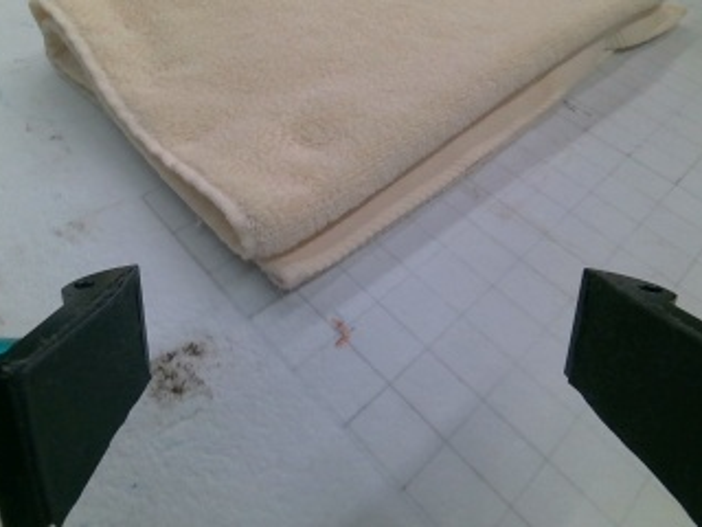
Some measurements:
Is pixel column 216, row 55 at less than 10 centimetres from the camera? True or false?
false
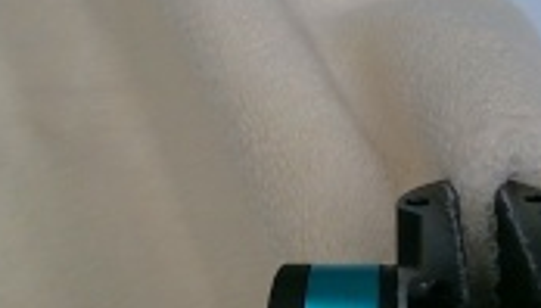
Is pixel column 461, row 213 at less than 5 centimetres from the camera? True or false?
false
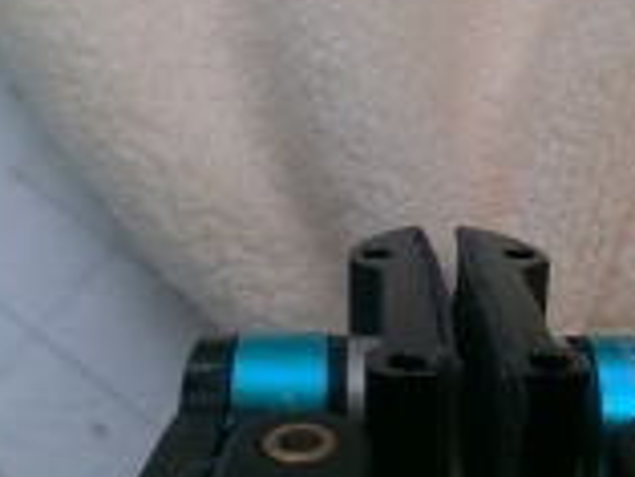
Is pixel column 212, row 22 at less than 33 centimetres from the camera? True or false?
true
